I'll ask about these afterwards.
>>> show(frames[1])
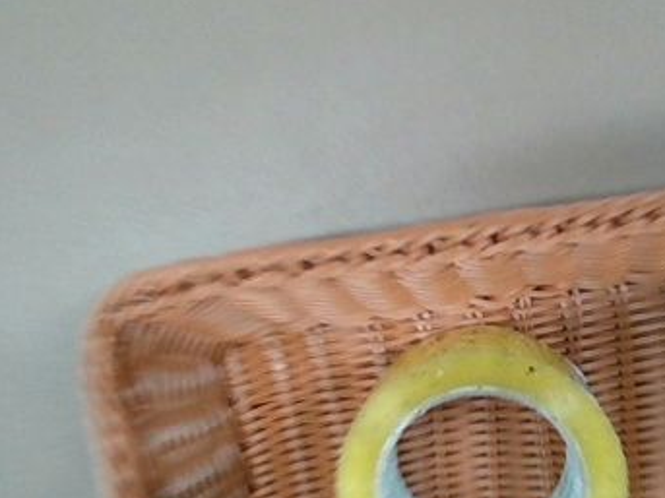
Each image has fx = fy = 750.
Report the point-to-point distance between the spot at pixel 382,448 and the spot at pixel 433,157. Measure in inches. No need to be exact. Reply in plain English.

Straight-line distance, the spot at pixel 382,448 to the spot at pixel 433,157: 5 in.

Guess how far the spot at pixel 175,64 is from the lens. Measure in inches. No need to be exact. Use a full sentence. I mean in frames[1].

The spot at pixel 175,64 is at a depth of 14 in.

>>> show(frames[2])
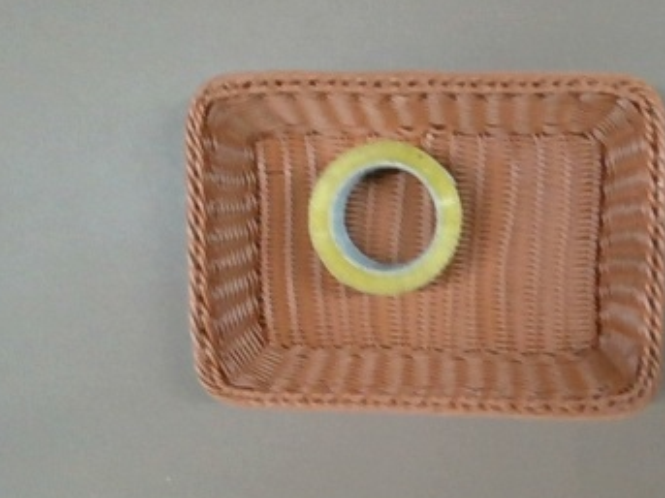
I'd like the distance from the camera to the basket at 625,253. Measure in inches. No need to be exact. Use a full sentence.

As far as I can tell, the basket at 625,253 is 21 in from the camera.

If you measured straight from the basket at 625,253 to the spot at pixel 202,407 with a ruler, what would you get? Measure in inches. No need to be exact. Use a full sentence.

As the crow flies, the basket at 625,253 to the spot at pixel 202,407 is 14 in.

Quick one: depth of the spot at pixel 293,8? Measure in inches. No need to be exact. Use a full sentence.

The spot at pixel 293,8 lies at roughly 24 in from the camera.

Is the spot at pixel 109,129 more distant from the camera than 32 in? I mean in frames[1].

no

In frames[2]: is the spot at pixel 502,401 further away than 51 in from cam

no

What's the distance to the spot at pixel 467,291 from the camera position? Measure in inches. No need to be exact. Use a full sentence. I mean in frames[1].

The camera is separated from the spot at pixel 467,291 by 12 in.

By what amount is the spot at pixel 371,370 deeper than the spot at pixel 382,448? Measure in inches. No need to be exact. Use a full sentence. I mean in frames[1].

The spot at pixel 371,370 sits deeper in the scene than the spot at pixel 382,448, by 2 in.

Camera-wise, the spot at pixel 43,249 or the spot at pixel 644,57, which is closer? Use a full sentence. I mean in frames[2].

Between the spot at pixel 43,249 and the spot at pixel 644,57, the one closer to the camera is the spot at pixel 644,57.

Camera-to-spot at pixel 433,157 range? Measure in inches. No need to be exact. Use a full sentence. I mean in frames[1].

The z-distance from the camera to the spot at pixel 433,157 is 13 in.

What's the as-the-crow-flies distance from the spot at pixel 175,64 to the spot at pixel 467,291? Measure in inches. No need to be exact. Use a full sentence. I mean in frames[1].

A straight line from the spot at pixel 175,64 to the spot at pixel 467,291 would be 7 in long.

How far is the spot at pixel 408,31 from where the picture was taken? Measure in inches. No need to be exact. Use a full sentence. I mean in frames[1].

The distance between the lens and the spot at pixel 408,31 is 13 in.

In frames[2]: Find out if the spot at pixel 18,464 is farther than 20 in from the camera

yes

